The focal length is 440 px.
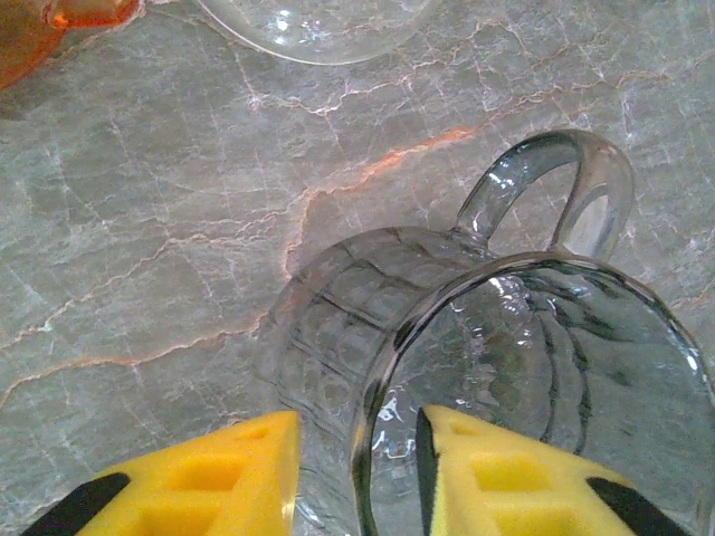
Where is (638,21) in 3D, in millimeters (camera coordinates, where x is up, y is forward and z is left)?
(119, 210, -138)

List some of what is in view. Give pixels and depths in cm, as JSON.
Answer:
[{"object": "loop handle", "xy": [488, 206], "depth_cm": 14.9}]

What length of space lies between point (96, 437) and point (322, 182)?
12.0cm

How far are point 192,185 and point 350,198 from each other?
0.06 meters

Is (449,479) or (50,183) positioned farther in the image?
(50,183)

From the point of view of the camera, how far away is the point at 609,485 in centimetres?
6.1

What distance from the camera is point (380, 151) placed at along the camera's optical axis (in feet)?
0.58

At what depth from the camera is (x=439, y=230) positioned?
0.18m

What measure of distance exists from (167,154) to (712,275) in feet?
0.82

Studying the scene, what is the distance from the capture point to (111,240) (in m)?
0.15

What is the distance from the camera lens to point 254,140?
0.17m

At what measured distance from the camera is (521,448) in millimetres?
72

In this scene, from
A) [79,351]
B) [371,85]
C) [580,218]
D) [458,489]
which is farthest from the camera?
[371,85]

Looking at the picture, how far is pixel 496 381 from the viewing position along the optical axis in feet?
0.54

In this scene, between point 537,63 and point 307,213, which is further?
point 537,63

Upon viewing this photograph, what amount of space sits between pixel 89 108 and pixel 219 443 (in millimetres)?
137

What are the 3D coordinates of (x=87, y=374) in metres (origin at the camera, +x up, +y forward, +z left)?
(-0.036, 0.148, 0.090)

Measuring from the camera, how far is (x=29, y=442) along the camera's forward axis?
0.14 m
